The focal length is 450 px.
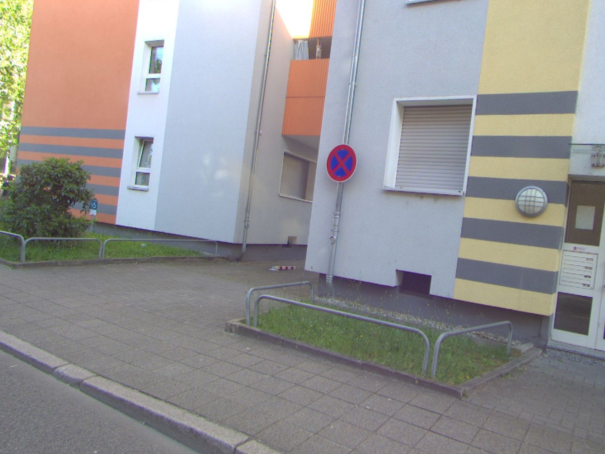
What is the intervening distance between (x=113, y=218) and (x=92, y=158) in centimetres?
212

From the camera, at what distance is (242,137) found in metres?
12.1

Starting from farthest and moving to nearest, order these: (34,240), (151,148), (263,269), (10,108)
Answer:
(10,108) → (151,148) → (263,269) → (34,240)

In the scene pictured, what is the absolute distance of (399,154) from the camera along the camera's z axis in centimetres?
703

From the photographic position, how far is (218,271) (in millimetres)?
10403

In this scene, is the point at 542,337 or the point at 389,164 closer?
the point at 542,337

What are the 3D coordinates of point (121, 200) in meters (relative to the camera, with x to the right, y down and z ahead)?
(-5.49, -0.79, 14.32)

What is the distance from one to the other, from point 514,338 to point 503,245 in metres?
1.18

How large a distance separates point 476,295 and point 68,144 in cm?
1447

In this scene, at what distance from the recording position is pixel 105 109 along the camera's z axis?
14.9 metres

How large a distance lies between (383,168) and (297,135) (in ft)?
21.7

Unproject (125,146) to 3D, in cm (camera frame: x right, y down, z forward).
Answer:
(-537, -236, 1431)

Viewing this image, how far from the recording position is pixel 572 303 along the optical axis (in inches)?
223

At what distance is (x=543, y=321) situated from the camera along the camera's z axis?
18.2ft

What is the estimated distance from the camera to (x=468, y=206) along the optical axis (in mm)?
6094

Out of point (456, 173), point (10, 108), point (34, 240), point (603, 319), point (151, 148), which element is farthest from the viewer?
point (10, 108)

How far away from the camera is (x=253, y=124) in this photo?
1225cm

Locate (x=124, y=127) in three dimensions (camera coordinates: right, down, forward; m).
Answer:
(-5.42, -2.94, 14.38)

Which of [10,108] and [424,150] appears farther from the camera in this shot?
[10,108]

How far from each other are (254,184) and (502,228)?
26.1 feet

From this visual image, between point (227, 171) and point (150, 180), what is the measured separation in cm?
282

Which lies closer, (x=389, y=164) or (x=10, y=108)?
(x=389, y=164)

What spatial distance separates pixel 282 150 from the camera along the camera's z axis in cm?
1354
